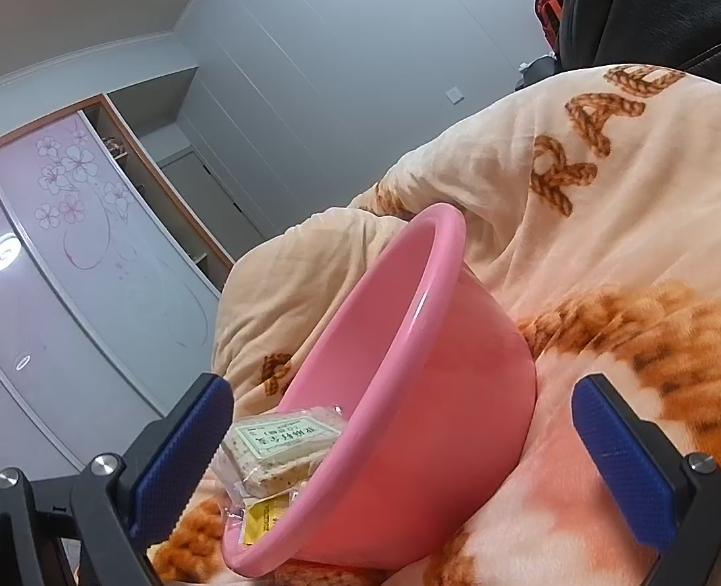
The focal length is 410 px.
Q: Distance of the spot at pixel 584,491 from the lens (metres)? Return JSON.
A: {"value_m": 0.108}
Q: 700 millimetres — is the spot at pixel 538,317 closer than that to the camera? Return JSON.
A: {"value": true}
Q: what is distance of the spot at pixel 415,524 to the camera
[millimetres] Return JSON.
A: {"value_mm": 192}
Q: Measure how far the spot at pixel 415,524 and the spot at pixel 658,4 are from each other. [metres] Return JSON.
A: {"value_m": 0.519}
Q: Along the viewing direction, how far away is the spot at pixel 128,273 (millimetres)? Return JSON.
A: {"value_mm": 2017}
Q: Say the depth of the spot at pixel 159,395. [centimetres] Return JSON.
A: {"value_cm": 192.7}
